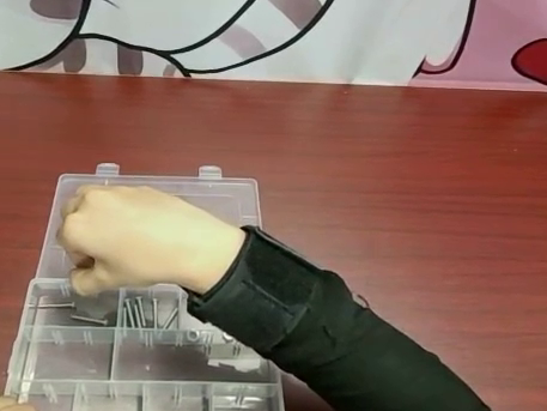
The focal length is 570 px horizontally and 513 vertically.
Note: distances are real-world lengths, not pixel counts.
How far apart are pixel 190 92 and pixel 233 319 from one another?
0.413 m

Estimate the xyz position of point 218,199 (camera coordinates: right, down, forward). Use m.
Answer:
(-0.054, -0.007, 0.561)

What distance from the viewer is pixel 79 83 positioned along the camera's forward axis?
65.0cm

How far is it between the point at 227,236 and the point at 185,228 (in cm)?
2.6

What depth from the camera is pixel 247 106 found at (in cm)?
68.0

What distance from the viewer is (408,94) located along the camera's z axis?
73.3 cm

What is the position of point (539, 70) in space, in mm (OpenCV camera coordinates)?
(310, -179, 707)

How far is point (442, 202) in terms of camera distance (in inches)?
24.18

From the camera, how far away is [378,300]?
20.69 inches

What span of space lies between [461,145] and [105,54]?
1.386 ft

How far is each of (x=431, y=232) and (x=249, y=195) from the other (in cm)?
17.8

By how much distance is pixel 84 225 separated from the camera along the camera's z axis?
1.121 ft

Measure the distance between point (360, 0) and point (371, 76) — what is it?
0.126 meters

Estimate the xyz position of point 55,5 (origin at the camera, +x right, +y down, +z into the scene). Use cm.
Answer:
(-22.8, -23.3, 55.4)

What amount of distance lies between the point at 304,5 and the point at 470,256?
1.041ft

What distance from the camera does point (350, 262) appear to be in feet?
1.796

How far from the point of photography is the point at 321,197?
59.4 cm

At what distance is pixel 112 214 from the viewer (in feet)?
1.117
